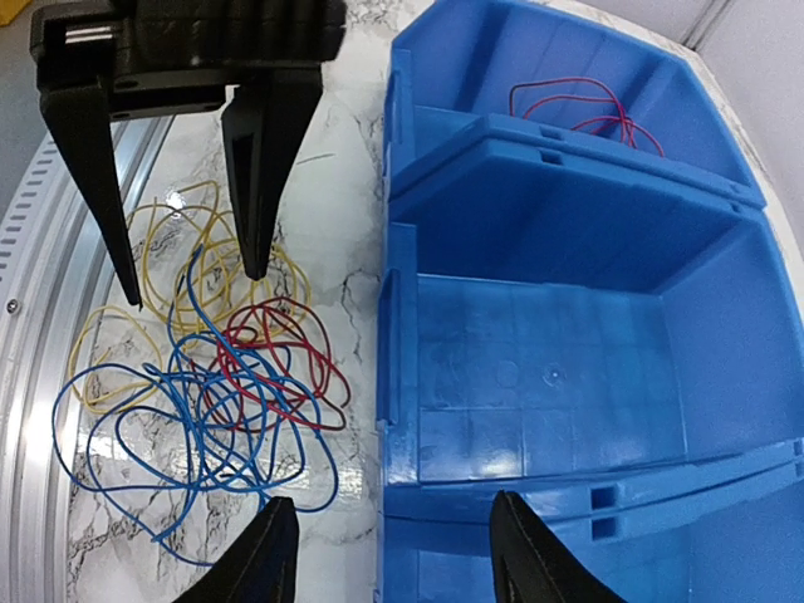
**Question:** For the TCP to reach the blue bin at 459,59, what translation is needed in the TCP frame?
**Answer:** Right 50 millimeters, up 121 millimeters, forward 270 millimeters

